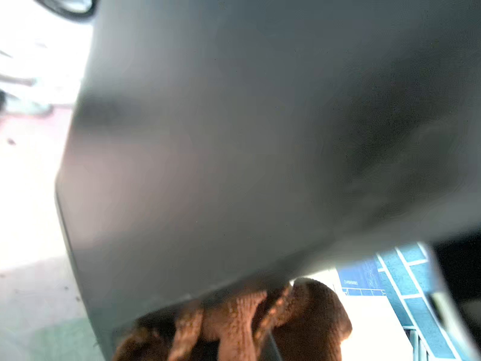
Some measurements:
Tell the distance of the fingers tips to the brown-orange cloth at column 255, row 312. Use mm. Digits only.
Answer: 29
